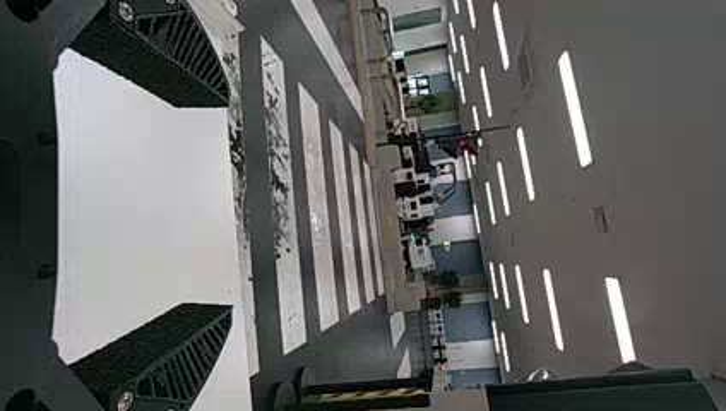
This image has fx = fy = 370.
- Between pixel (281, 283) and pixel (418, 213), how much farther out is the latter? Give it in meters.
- Approximately 6.94 m
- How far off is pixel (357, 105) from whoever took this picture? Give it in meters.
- Approximately 6.41 m
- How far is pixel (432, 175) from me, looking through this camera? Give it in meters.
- Approximately 10.86 m
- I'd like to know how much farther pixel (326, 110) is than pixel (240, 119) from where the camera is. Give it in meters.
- Approximately 2.01 m
